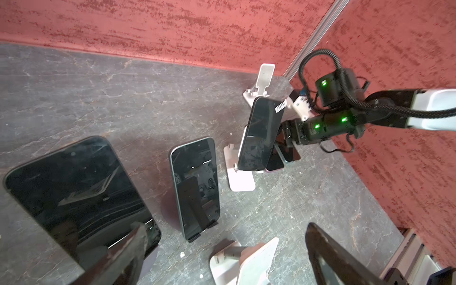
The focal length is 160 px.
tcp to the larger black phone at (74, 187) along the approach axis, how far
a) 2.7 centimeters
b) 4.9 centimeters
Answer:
b
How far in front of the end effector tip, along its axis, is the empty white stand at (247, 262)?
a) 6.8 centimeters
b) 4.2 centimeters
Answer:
b
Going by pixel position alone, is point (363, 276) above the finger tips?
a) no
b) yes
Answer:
a
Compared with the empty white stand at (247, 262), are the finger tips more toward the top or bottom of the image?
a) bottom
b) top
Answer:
b
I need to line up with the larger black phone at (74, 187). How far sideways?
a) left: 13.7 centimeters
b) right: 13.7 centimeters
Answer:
a
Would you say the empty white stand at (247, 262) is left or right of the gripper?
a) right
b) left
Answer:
a
